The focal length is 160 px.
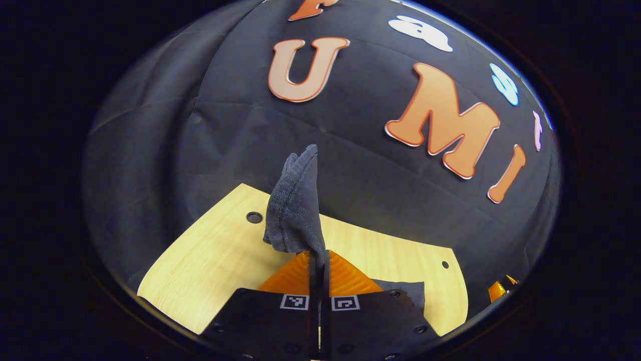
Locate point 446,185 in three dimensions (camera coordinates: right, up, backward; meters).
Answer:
(0.461, -0.004, -0.451)

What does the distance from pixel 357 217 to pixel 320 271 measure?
53.3 cm

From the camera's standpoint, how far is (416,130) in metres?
0.377

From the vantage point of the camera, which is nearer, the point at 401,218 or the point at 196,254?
the point at 196,254

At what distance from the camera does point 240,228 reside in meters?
0.397

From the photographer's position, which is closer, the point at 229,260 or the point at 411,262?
the point at 229,260

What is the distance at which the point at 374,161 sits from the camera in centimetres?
47.0

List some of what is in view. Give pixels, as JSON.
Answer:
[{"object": "jeans", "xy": [295, 205]}]

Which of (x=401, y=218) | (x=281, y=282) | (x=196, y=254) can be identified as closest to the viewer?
(x=281, y=282)

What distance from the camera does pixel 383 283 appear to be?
0.343m

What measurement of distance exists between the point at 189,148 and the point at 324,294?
72.5 centimetres

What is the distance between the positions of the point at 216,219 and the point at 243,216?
0.282 feet

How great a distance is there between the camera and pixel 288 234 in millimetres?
113

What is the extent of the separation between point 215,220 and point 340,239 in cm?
39.4

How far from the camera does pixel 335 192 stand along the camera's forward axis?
554 millimetres

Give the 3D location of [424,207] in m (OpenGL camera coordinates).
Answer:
(0.405, -0.103, -0.518)

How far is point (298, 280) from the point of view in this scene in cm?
8.2

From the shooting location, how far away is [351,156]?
0.471 meters
